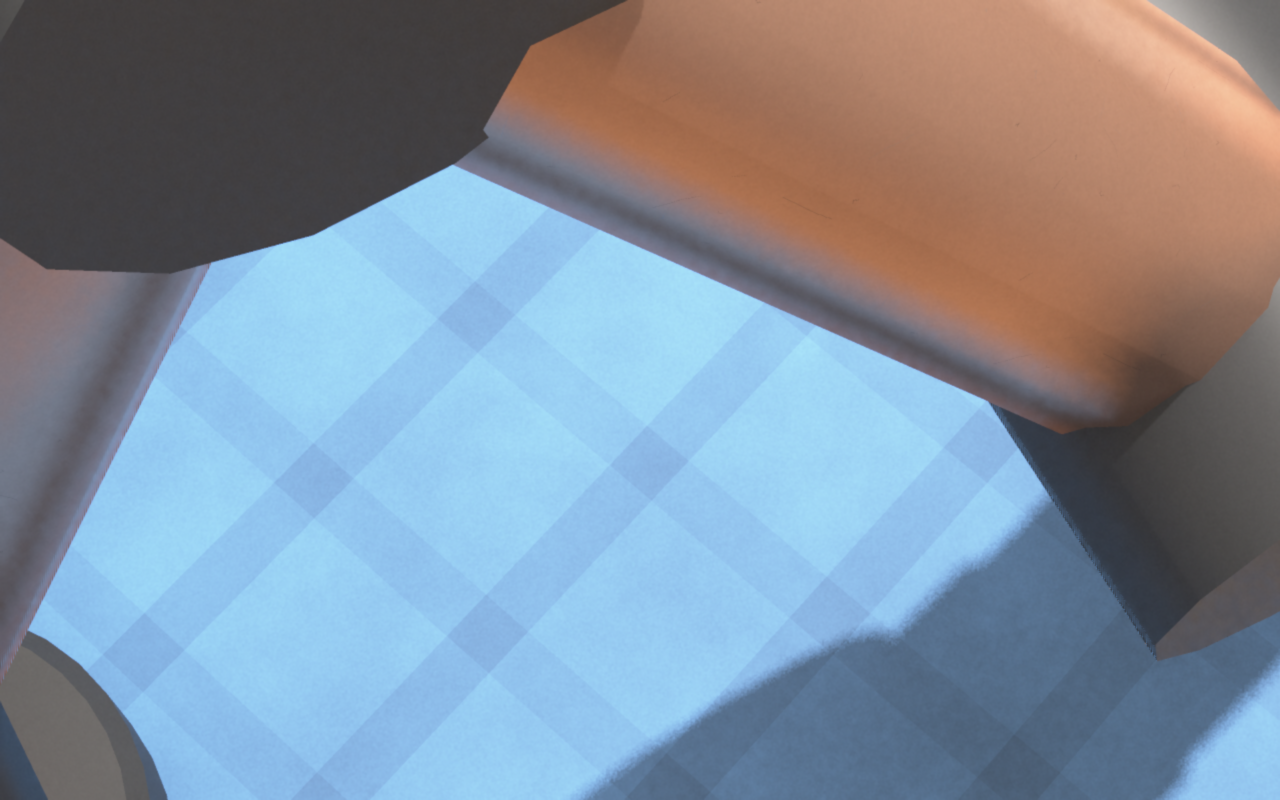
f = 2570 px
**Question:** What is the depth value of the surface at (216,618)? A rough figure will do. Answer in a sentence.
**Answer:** The surface at (216,618) sits about 56cm away.

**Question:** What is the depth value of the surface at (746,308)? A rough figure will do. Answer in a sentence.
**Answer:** The surface at (746,308) sits about 59cm away.

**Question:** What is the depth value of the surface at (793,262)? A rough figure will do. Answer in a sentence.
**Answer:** The surface at (793,262) sits about 31cm away.

